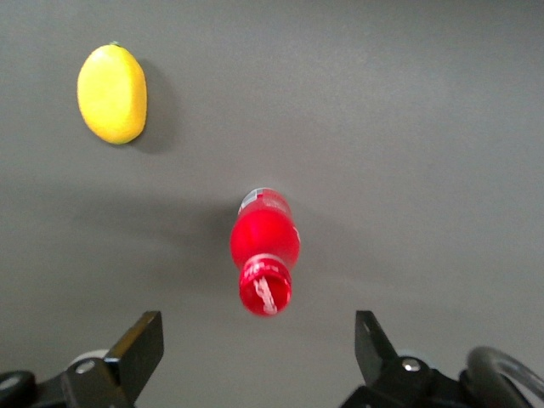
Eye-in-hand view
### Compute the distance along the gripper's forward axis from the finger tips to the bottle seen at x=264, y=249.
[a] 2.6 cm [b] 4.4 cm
b

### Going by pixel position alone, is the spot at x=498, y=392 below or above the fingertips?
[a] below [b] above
a

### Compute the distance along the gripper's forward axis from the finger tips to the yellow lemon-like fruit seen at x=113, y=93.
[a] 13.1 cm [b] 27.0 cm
a

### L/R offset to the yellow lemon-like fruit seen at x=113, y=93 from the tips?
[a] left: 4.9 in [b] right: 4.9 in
a

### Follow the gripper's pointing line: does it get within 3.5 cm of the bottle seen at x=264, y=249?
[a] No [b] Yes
b

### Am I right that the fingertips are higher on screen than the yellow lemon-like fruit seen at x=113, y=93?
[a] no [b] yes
a

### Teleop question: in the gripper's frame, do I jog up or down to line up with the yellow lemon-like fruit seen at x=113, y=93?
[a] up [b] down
a

